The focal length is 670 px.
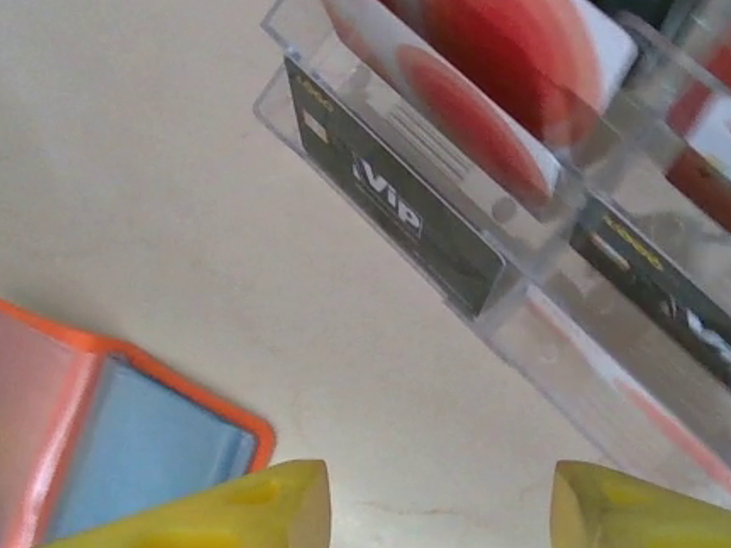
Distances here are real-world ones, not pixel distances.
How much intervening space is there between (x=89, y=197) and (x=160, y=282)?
0.048 m

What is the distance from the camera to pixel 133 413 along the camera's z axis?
0.265 m

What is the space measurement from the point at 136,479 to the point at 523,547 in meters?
0.148

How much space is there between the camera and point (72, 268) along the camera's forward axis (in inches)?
11.03

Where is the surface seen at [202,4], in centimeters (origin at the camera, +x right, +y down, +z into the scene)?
(-6.1, -10.2, 25.4)

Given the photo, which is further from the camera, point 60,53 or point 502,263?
point 60,53

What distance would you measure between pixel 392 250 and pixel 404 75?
70mm

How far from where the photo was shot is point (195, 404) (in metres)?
0.255

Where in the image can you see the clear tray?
(604, 357)

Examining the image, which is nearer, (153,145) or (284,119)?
(284,119)

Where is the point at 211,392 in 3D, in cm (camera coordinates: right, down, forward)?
(-5.7, 4.4, 25.6)

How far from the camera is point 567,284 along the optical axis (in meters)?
0.204

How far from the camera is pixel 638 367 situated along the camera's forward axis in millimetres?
197

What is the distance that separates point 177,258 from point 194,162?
3.7 centimetres

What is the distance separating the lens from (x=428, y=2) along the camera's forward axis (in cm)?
15.0

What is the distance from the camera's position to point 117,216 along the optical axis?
271mm

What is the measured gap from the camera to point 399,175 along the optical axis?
183 mm

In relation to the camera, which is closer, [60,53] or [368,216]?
[368,216]
